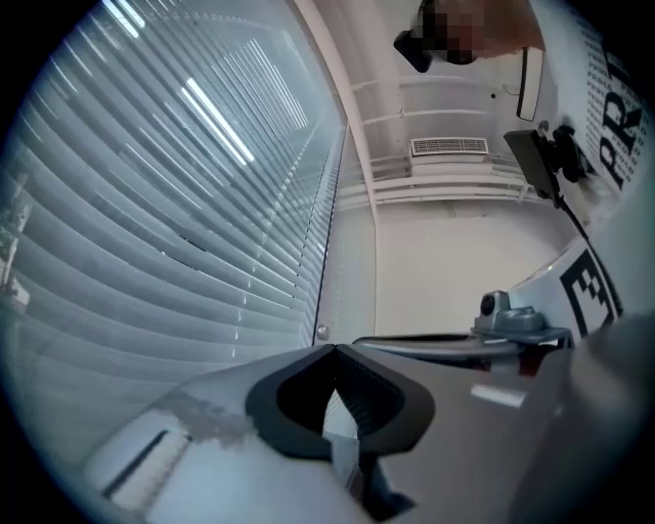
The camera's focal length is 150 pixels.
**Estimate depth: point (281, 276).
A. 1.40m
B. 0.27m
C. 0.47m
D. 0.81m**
B.

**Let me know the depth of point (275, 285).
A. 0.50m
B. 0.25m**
B.

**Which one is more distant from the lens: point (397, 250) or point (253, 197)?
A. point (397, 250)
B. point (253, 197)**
A.

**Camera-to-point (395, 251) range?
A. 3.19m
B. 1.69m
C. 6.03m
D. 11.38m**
B.

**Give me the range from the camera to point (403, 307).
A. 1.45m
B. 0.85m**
A.

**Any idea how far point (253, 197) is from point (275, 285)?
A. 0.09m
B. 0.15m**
B.

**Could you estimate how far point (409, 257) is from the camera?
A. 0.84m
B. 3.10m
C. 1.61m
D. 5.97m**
C.

